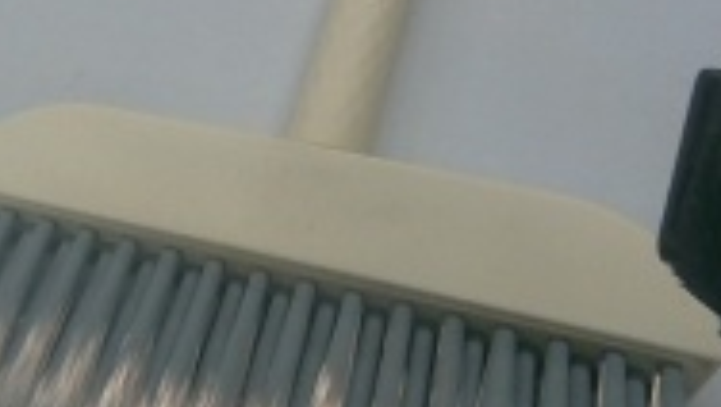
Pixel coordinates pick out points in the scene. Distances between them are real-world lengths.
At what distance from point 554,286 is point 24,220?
109 mm

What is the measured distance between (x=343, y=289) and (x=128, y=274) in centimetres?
4.4

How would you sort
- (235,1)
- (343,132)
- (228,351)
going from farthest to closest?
(235,1) → (343,132) → (228,351)

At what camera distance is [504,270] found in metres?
0.170

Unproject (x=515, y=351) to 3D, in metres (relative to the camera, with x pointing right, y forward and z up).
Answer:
(0.027, 0.168, -0.027)

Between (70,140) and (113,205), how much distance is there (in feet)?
0.071

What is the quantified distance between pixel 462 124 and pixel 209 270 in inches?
3.24

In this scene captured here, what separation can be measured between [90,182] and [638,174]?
0.420ft

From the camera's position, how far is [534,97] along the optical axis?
227 mm

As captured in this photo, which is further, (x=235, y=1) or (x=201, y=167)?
(x=235, y=1)

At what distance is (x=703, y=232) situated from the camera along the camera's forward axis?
0.088 metres

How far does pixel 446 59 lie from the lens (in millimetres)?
235

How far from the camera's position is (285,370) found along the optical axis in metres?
0.163

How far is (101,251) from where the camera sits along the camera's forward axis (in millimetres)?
174

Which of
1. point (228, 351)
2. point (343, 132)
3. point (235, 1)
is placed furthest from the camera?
point (235, 1)

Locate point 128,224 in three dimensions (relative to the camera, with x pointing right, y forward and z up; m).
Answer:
(-0.048, 0.170, -0.005)

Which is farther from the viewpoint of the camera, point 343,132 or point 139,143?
point 343,132

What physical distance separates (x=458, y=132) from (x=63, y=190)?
100mm

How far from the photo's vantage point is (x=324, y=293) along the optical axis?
0.172 meters

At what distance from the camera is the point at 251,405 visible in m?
0.164

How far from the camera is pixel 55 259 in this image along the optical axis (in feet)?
0.568

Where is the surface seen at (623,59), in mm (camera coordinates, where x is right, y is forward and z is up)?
(69, 239, 39)
